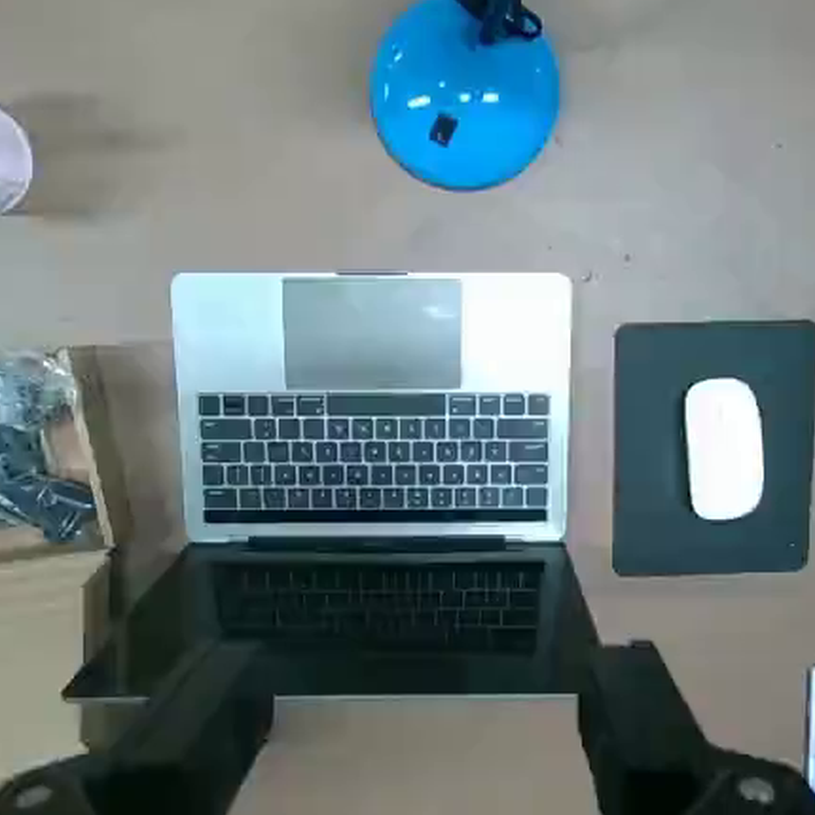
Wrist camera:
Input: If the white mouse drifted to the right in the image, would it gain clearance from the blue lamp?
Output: yes
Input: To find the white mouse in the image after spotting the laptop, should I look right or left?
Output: right
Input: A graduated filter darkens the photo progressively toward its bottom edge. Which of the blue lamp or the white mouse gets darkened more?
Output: the white mouse
